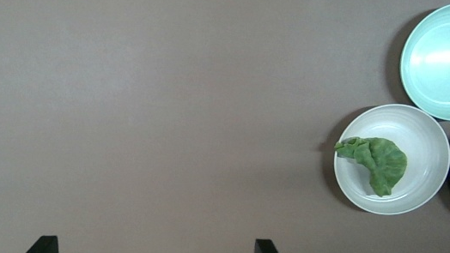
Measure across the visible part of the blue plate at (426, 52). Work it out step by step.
Real size ~ 15.6 cm
Edge pixels: (425, 18), (425, 111)
Size in the image = 111 - 18 = 93 px
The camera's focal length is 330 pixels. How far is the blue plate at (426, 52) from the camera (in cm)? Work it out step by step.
Depth = focal length * real size / size in the image = 330 * 15.6 / 93 = 55.4 cm
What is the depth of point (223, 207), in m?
0.63
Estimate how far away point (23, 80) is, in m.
0.62
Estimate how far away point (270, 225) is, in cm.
62.9
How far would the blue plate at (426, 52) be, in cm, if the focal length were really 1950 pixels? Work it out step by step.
Depth = focal length * real size / size in the image = 1950 * 15.6 / 93 = 327.1 cm
